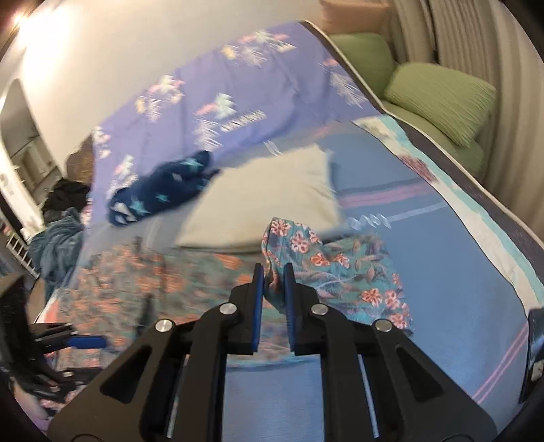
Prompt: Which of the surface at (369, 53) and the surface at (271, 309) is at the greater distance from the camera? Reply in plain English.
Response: the surface at (369, 53)

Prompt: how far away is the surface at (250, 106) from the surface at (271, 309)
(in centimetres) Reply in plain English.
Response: It comes to 78 centimeters.

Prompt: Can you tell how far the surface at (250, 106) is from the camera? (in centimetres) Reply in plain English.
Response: It's 75 centimeters away.

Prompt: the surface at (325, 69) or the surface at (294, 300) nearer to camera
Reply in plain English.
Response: The surface at (294, 300) is closer to the camera.

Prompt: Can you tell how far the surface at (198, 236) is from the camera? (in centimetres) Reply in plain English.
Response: Its depth is about 27 centimeters.

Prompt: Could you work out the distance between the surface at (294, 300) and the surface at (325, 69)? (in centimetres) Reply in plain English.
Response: Close to 96 centimeters.

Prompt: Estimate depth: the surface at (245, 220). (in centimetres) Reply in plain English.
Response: 27 centimeters.

